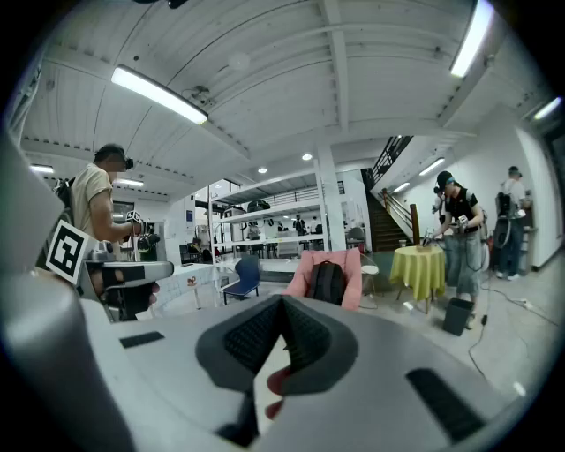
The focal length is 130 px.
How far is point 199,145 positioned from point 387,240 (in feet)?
17.861

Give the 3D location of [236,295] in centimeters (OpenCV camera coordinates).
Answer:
(-58.4, 83.1, 150.3)

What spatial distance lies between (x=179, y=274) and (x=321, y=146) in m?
2.730

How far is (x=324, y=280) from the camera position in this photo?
3.513 feet

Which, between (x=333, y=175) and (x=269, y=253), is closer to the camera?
(x=333, y=175)

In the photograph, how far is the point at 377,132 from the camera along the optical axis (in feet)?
5.661

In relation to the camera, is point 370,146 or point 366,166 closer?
point 370,146

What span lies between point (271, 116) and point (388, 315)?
316.7 centimetres

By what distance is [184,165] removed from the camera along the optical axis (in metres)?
2.539

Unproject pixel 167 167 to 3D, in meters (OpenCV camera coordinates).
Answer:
(-2.718, -1.432, 2.381)

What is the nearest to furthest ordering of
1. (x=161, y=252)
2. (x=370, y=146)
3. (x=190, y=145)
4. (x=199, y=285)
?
(x=199, y=285)
(x=190, y=145)
(x=161, y=252)
(x=370, y=146)

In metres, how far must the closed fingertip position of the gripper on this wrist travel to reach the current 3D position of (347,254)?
1.398

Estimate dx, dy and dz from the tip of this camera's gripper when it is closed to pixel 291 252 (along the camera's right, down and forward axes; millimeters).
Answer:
(182, 458, 2619)

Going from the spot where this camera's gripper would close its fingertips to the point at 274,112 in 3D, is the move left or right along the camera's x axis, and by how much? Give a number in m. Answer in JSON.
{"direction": "left", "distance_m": 0.118}

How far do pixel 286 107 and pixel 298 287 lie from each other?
7.734 ft

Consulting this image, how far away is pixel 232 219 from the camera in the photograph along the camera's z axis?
2085mm

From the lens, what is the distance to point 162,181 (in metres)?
2.962

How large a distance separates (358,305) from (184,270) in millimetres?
1871

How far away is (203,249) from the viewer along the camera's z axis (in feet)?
17.565

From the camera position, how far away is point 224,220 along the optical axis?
2.148 m

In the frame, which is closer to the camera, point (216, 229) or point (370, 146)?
point (370, 146)

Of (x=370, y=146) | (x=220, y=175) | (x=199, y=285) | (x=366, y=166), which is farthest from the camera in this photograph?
(x=366, y=166)

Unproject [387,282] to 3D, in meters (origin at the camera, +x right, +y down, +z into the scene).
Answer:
(1.913, 0.992, 1.998)

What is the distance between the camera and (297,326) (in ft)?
0.254

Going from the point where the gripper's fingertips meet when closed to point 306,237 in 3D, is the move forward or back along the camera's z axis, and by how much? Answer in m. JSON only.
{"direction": "forward", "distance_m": 1.532}

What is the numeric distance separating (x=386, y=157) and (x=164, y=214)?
875.3 cm

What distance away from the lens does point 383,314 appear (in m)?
1.217
